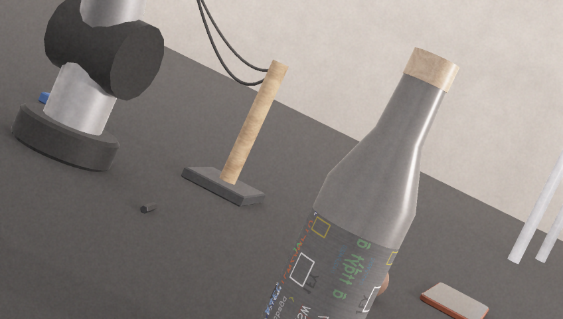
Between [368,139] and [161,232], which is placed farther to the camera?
[161,232]

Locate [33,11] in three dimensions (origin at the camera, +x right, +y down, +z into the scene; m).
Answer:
(-0.858, -0.511, 2.746)

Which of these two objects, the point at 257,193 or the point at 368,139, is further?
the point at 257,193

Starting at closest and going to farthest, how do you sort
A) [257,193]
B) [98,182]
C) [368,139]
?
[368,139]
[98,182]
[257,193]

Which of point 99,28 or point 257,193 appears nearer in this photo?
point 99,28

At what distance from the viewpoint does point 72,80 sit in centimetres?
83.6

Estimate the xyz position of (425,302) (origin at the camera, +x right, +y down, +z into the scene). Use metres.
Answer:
(0.175, 0.173, 0.965)

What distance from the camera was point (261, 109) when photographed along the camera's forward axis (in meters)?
1.061

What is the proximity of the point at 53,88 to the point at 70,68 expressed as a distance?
0.035m

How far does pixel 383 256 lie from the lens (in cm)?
47.6

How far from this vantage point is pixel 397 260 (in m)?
1.169

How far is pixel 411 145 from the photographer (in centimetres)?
47.7

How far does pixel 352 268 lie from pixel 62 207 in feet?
1.018

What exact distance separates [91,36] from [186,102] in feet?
4.102

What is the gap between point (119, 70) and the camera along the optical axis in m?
0.823

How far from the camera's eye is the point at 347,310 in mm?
476

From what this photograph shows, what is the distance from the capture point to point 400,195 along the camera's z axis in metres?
0.471

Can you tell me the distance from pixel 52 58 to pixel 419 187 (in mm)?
2188

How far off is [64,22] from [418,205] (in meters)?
1.504

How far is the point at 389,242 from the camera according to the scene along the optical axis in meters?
0.475

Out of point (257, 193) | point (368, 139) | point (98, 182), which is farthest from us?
point (257, 193)

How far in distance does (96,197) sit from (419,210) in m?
1.414

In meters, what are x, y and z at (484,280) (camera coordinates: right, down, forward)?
(0.352, 0.209, 1.377)
